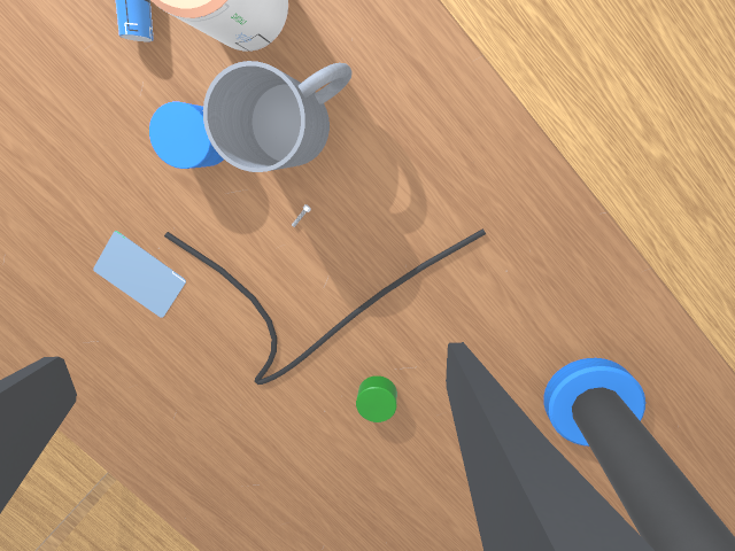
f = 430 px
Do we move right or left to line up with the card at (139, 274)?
left
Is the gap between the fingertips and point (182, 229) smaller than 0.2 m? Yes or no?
no
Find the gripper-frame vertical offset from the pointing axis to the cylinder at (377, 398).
0.217 m down
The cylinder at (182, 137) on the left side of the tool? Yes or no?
yes
